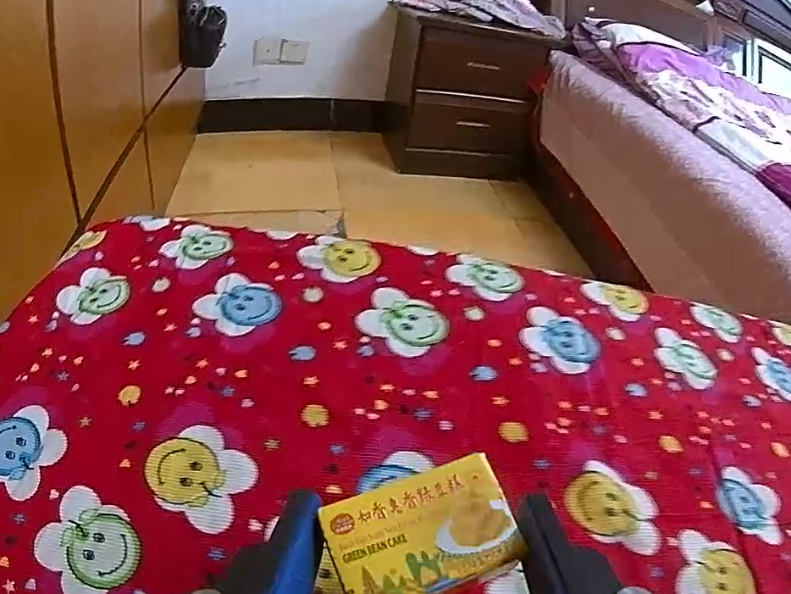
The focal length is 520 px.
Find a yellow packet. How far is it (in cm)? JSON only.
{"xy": [423, 536], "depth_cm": 10.6}
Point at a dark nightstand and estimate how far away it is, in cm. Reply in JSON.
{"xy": [461, 101], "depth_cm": 138.7}
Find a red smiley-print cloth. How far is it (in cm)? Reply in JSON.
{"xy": [183, 376], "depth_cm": 18.6}
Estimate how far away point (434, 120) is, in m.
1.421
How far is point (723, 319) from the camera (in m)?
0.279
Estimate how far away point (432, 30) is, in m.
1.215
